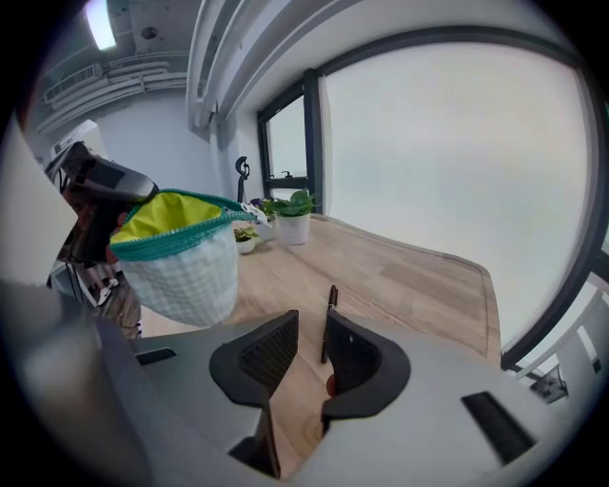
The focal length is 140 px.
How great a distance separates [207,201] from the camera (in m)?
0.115

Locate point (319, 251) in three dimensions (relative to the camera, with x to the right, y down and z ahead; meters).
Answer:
(0.022, 0.030, 0.412)

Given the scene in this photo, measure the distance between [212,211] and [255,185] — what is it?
5.764 ft

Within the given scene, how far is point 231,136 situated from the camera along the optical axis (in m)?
1.447

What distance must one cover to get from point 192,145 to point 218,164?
58.2cm

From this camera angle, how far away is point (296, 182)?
4.174ft

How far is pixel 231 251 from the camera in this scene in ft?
0.420

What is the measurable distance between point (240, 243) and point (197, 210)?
0.303m

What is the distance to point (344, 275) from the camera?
1.022 feet

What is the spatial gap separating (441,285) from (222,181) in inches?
99.25

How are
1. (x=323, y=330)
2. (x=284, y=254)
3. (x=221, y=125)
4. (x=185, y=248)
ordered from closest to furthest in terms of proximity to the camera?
(x=185, y=248) → (x=323, y=330) → (x=284, y=254) → (x=221, y=125)

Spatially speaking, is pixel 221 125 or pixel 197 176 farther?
pixel 197 176

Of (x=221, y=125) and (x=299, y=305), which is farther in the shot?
(x=221, y=125)

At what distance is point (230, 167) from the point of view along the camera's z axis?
1.795 m

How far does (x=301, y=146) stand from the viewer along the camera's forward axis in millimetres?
1117

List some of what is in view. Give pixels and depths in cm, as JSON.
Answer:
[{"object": "pouch", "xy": [182, 257], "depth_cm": 8.5}, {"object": "pen", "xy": [332, 297], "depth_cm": 24.8}]

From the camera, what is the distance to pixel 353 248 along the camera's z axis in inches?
16.47

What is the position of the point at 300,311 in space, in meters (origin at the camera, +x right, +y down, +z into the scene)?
(-0.020, 0.120, 0.230)
